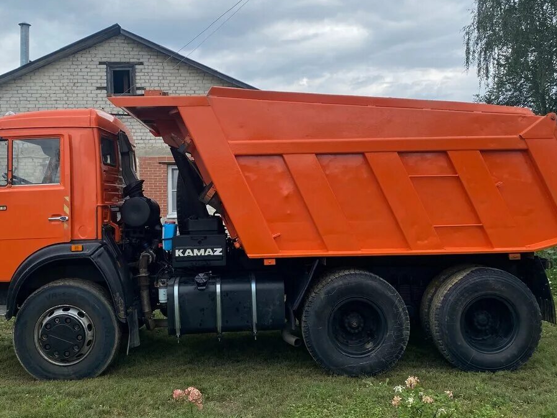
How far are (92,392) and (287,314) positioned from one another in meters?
2.11

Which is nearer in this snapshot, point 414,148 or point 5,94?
point 414,148

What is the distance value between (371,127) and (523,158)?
5.31 ft

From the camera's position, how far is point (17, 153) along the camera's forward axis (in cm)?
503

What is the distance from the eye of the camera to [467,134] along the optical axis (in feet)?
16.6

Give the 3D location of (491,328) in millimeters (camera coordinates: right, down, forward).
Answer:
(2275, 1277, 5375)

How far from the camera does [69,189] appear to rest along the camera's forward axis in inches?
197

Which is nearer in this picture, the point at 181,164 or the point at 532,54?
the point at 181,164

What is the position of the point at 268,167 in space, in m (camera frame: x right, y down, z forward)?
(-0.10, -0.42, 4.93)

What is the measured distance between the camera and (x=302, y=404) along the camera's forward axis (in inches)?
173

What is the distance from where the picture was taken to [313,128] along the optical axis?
4937mm

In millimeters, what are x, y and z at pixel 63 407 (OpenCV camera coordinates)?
(-1820, 1675, 4221)

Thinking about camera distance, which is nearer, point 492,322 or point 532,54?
point 492,322

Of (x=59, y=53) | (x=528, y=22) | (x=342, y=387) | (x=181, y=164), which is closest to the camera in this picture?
(x=342, y=387)

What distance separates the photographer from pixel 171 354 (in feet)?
19.3

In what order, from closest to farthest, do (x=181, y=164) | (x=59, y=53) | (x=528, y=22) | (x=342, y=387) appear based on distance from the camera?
(x=342, y=387)
(x=181, y=164)
(x=59, y=53)
(x=528, y=22)

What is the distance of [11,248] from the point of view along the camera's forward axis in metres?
4.97

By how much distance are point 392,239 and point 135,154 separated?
11.4 feet

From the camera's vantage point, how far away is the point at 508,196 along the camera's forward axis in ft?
16.8

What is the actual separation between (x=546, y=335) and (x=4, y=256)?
642 centimetres

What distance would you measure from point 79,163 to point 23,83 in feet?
31.3

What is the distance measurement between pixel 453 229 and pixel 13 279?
4.44m

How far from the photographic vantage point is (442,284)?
5.30 meters
